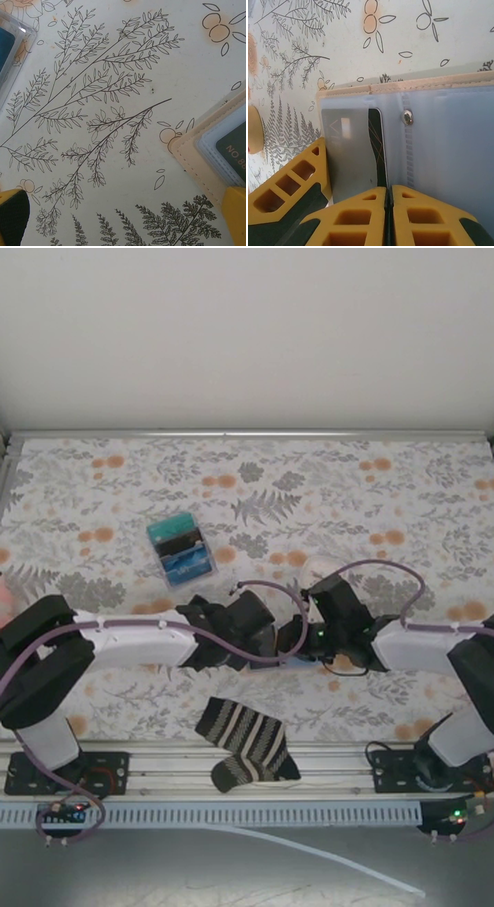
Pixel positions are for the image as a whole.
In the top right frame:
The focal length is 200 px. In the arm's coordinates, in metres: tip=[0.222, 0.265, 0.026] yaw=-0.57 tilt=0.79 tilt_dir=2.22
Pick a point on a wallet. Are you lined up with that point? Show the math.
Wallet: at (469, 148)
Going straight down, the gripper lands at: (403, 188)
Offset right in the image: about 0.030 m
Offset up in the image: about 0.027 m
Image right, in the arm's axes = (cos(yaw), sin(yaw)) = (cos(-0.57), sin(-0.57)) = (0.842, -0.540)
Image up, in the arm's axes = (-sin(yaw), cos(yaw)) = (0.540, 0.842)
Move = offset right * image right + offset up * image up = 0.030 * (0.842, -0.540) + 0.027 * (0.540, 0.842) = (0.040, 0.007) m
Goal = tip + move = (0.222, 0.265) + (0.040, 0.007) = (0.262, 0.272) m
Length of the move = sqrt(0.040^2 + 0.007^2) = 0.041 m
Lined up (within 0.02 m)? 0.041 >= 0.02, so no
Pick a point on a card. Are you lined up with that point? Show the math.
Card: at (351, 153)
Going straight down, the gripper lands at: (403, 188)
Offset right in the image: about -0.037 m
Offset up in the image: about 0.010 m
Image right, in the arm's axes = (cos(yaw), sin(yaw)) = (cos(-0.57), sin(-0.57)) = (0.842, -0.540)
Image up, in the arm's axes = (-sin(yaw), cos(yaw)) = (0.540, 0.842)
Move = offset right * image right + offset up * image up = -0.037 * (0.842, -0.540) + 0.010 * (0.540, 0.842) = (-0.026, 0.028) m
Goal = tip + move = (0.222, 0.265) + (-0.026, 0.028) = (0.196, 0.293) m
Length of the move = sqrt((-0.026)^2 + 0.028^2) = 0.038 m
Lined up (within 0.02 m)? 0.038 >= 0.02, so no
